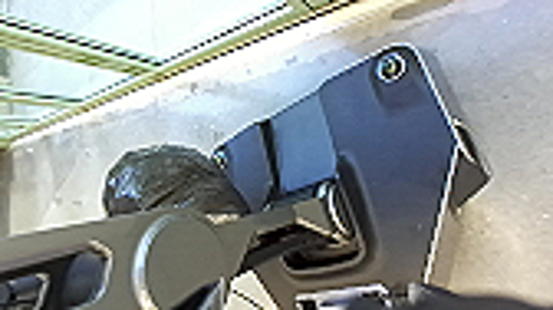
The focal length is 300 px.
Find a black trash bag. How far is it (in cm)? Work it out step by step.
Position in the image: (162, 176)
Edges: (106, 181), (224, 179)
Size in the image = √((224 - 106)² + (181 - 179)²) = 118 px
Actual size ≈ 21.6 cm
Distance from the camera = focal length × actual size / size in the image = 300 × 21.6 / 118 = 54.9 cm
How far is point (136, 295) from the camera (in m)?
0.26
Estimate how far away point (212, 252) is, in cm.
32.2
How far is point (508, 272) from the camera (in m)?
0.71
